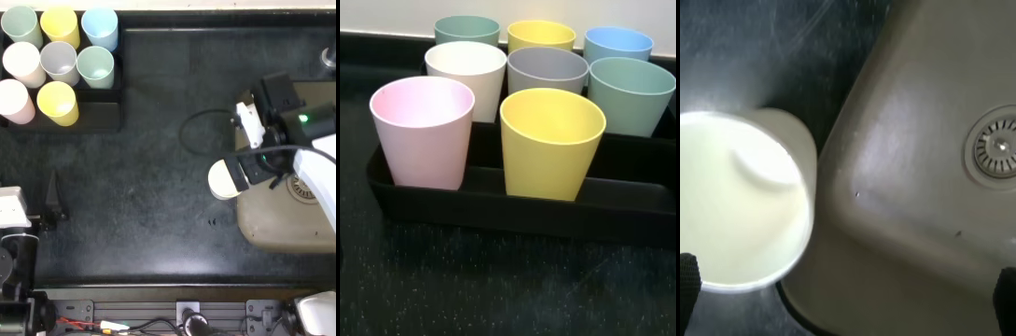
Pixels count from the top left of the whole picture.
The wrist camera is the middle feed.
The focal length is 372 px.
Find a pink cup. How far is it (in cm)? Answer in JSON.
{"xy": [421, 132], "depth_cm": 24.6}
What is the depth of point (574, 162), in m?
0.244
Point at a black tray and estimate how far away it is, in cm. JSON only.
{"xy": [642, 200], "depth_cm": 31.8}
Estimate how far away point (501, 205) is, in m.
0.264
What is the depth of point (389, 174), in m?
0.298
